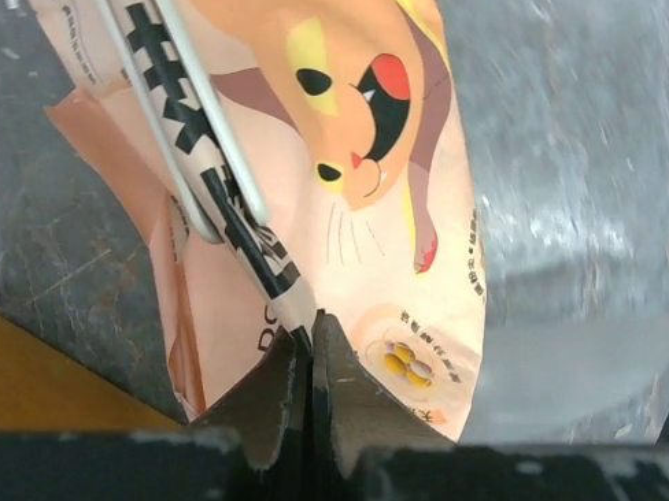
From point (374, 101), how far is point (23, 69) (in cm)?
19.0

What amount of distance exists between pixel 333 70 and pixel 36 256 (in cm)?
21.8

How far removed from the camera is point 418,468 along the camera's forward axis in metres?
0.033

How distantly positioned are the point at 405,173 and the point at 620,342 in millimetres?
193

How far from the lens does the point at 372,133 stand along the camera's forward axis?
17.1cm

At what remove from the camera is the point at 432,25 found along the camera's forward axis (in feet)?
0.639

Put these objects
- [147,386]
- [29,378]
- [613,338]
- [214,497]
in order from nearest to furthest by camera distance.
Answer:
[214,497] < [29,378] < [613,338] < [147,386]

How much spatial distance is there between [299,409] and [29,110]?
0.252 metres

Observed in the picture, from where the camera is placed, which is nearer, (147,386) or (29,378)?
(29,378)

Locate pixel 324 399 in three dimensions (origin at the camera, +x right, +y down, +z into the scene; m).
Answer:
(-0.002, 0.023, 0.091)

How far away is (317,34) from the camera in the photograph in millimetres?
162

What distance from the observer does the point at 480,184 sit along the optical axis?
281 millimetres

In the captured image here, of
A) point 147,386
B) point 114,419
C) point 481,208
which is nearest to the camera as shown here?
point 114,419

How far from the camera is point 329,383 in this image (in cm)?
9.6

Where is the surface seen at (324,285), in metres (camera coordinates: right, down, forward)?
(-0.003, 0.009, 0.160)

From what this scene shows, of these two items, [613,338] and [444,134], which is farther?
[613,338]

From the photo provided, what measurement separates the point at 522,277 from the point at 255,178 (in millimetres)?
191

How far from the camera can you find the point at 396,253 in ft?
0.587

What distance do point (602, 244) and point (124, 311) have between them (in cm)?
24.7

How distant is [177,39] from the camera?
0.133 metres

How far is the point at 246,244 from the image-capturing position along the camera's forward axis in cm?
13.6

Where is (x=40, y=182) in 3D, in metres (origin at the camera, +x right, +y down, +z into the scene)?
(-0.147, -0.034, 0.291)

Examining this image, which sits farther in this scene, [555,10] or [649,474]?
[555,10]
